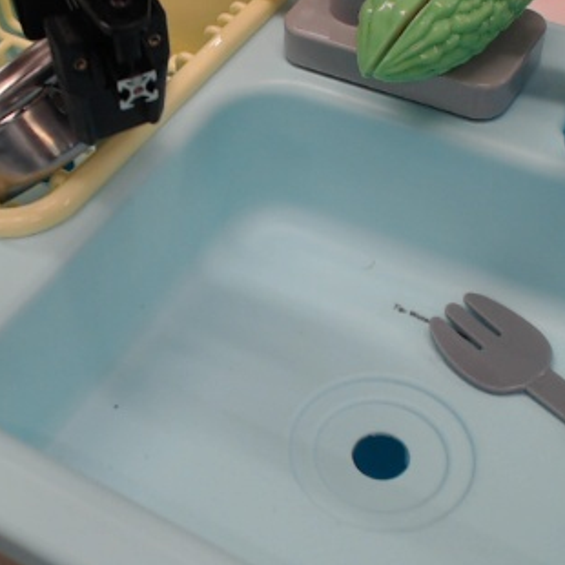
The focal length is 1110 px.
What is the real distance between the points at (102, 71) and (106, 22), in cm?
2.9
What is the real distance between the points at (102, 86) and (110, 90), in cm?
1.5
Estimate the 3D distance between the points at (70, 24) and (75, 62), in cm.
0.9
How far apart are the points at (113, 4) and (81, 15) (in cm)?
2.1
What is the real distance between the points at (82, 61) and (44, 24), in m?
0.071
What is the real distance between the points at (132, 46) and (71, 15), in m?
0.022
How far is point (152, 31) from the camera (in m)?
0.279
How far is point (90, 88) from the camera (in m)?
0.285
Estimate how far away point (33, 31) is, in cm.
34.1
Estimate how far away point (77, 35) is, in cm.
27.1
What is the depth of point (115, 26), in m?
0.255
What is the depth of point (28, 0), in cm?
33.2
